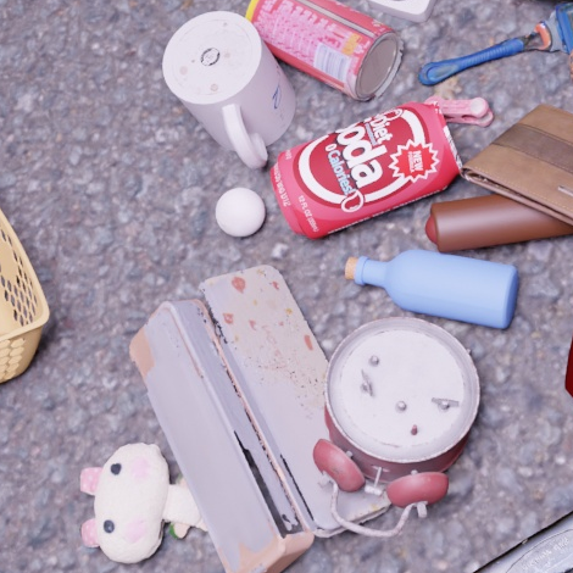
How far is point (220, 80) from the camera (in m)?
0.88
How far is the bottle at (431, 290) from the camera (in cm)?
85.3
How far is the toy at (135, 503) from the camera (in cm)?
84.3
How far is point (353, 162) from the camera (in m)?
0.85
